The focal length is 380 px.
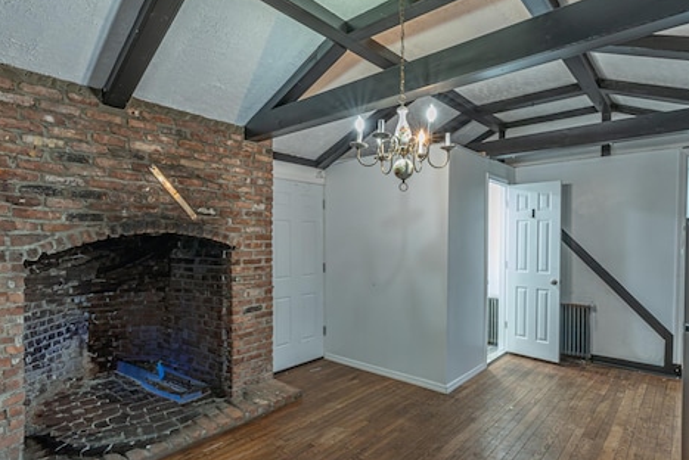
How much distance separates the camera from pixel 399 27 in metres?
2.48

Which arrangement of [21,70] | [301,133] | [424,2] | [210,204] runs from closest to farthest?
[424,2] → [21,70] → [210,204] → [301,133]

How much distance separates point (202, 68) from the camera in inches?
108

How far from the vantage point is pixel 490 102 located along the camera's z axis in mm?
3777

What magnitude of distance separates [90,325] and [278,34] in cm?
301

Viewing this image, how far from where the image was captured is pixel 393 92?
7.62ft

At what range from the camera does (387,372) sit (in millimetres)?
3854

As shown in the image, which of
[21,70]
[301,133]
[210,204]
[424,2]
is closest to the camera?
[424,2]

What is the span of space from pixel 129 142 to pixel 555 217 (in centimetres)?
404

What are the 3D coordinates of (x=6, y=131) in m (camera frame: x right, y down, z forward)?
(-1.84, -0.53, 2.38)

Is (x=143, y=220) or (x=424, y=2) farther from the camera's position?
(x=143, y=220)

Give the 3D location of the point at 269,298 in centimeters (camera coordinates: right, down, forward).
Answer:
(-66, 64, 358)

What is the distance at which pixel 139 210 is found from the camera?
2.85 m

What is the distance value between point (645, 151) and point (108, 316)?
5.61 metres

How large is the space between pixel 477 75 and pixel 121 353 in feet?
12.9

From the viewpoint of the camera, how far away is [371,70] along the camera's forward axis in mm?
3113

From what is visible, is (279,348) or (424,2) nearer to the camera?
(424,2)

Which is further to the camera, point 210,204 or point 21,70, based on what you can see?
point 210,204

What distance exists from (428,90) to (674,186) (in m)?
3.16

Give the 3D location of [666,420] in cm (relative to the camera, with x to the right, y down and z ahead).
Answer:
(254, 151, 260)

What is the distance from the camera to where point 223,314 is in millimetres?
3378

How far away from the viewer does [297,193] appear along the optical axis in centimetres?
441

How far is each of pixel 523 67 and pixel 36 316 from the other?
151 inches
